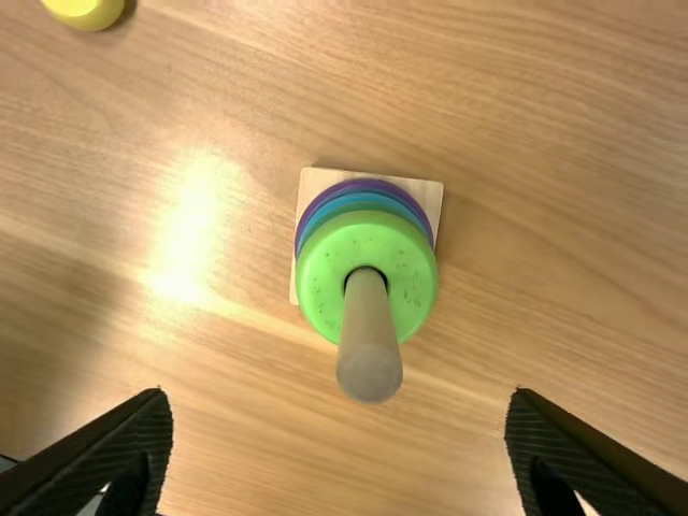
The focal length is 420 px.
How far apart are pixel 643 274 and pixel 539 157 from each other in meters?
0.103

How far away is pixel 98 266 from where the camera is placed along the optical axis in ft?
0.920

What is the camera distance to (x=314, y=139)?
10.06 inches

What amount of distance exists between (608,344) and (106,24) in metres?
0.370

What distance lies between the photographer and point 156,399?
90mm

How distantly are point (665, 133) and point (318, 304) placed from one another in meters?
0.239

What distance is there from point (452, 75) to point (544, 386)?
0.694 ft

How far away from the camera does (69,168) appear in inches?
10.52

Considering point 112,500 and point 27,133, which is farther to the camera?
point 27,133

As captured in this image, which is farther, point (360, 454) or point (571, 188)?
point (360, 454)

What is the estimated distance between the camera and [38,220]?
0.276 meters

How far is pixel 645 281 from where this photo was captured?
26.3cm

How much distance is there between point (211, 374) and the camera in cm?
29.3

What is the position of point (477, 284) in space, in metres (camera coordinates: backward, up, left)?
(-0.270, -0.016, -0.091)

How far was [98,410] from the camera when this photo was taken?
305 millimetres

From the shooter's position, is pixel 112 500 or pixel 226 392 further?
pixel 226 392

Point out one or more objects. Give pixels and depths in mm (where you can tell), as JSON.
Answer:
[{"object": "light green ring", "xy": [320, 282]}, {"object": "peg", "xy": [368, 348], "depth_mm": 90}]

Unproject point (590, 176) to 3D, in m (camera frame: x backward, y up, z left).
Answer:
(-0.251, 0.051, -0.154)
